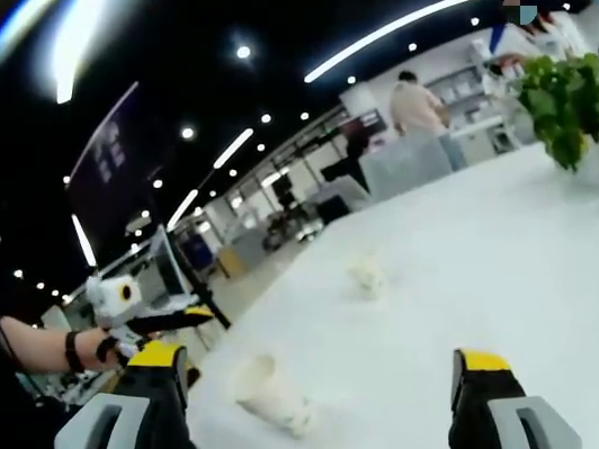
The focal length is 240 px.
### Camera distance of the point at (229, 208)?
5.837 m.

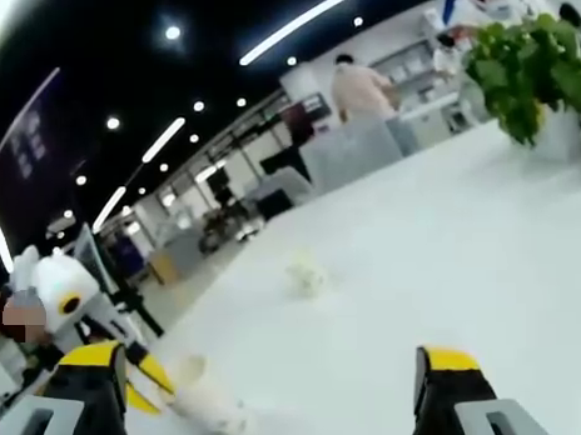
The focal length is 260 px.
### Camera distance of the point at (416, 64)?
3.899 m.

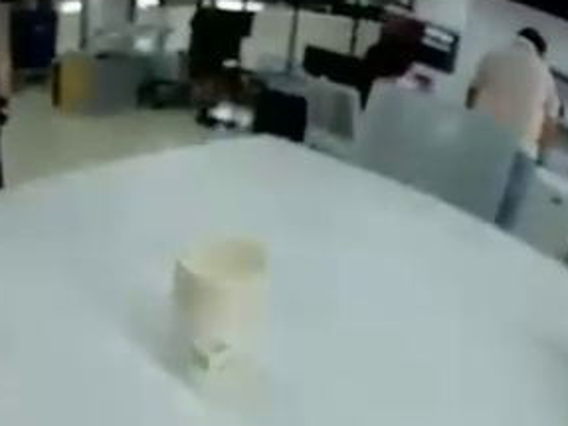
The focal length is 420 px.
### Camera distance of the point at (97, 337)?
0.353 m.

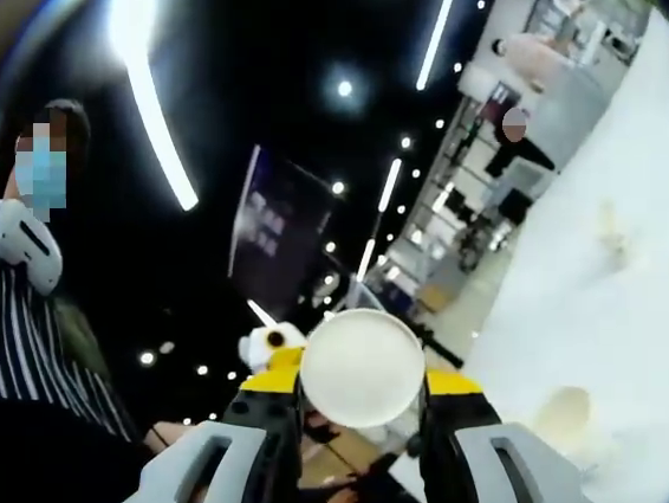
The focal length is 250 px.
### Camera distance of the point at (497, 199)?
3.804 m.

